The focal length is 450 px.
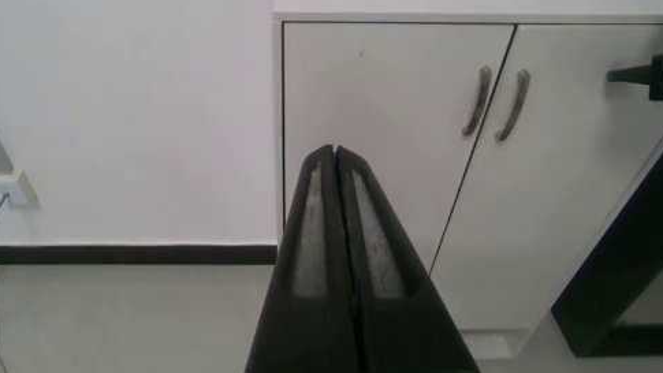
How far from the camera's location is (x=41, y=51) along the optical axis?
0.786 m

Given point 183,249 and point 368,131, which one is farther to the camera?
point 183,249

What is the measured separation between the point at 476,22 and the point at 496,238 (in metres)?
0.405

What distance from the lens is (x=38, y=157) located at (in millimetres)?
945

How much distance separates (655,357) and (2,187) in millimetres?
1627

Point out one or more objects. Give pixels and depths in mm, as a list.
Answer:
- cabinet (382, 92): 560 mm

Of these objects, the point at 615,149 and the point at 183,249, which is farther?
the point at 183,249

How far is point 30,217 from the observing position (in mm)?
1064

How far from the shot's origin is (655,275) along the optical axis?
2.857ft

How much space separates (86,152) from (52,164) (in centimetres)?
9.3

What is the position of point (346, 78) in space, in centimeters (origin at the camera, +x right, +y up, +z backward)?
(1.7, 12.9, -53.9)

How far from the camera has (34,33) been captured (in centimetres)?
76.4

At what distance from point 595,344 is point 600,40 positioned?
31.76 inches

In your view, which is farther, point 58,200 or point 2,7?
point 58,200

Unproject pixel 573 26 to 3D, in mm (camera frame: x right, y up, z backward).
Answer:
(274, 182, -528)

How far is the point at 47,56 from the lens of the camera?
2.607 ft

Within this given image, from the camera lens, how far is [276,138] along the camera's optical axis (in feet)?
1.877

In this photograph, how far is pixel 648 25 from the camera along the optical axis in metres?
0.536
